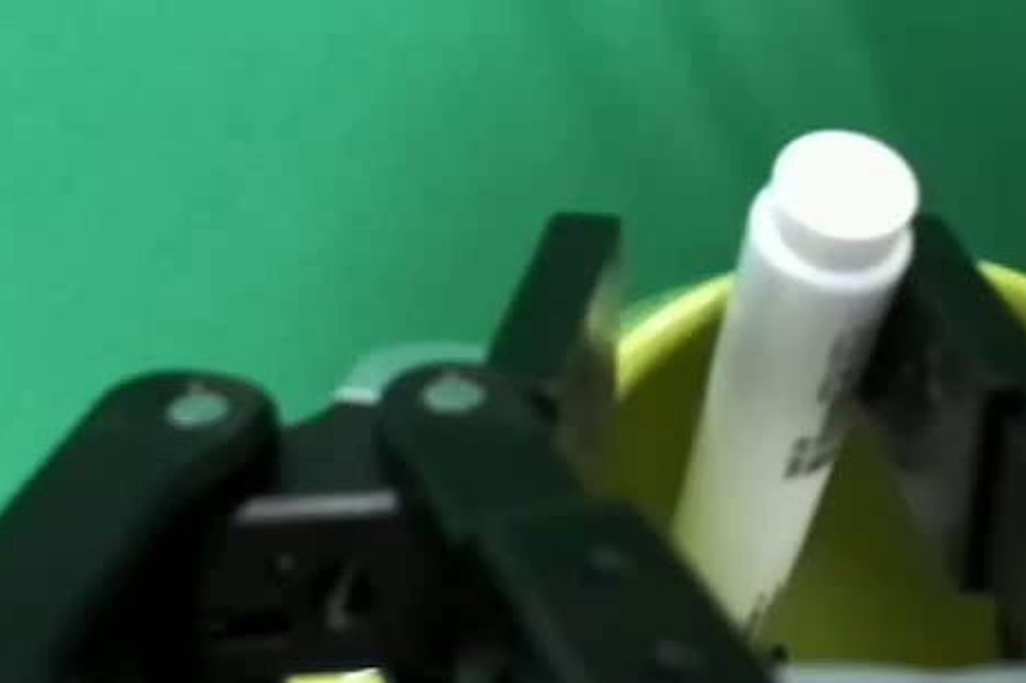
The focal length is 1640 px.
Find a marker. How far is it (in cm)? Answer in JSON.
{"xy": [824, 248], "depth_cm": 14.6}
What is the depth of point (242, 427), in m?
0.119
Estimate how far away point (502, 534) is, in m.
0.103
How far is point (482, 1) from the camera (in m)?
0.268
